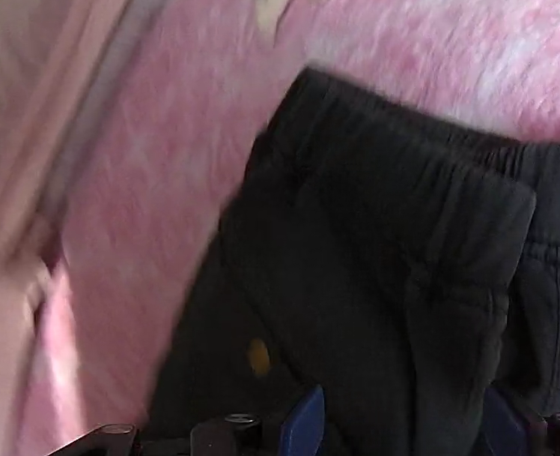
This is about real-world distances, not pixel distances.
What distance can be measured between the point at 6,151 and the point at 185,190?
38.4 cm

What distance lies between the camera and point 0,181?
0.740 m

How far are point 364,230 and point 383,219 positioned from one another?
1.1 cm

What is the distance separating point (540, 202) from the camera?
0.619 feet

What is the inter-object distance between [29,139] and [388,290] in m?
0.692

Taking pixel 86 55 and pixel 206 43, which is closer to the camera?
pixel 206 43

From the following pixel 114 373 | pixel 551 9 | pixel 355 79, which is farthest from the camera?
pixel 114 373

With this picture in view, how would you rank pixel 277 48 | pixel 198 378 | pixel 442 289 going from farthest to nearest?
pixel 277 48
pixel 198 378
pixel 442 289

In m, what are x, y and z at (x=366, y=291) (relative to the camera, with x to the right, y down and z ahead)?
(0.034, 0.025, 0.215)

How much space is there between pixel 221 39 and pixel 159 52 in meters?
0.181

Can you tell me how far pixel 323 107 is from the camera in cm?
24.6

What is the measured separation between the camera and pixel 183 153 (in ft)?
1.804

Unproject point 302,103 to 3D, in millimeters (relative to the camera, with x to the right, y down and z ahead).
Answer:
(9, -58, 254)

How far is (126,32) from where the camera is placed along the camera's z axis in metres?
0.774

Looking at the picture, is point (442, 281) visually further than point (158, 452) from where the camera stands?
Yes

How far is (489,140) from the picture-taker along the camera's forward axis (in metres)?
0.238

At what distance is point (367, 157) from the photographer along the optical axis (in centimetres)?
22.2

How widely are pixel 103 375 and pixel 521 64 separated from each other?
513 mm

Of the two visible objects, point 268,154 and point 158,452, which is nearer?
point 158,452

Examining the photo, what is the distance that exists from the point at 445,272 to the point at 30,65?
726 millimetres

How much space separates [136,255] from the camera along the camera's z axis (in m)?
0.575

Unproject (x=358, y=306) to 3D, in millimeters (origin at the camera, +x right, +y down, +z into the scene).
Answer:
(31, 31, 217)

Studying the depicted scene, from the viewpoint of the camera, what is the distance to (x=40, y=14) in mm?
709
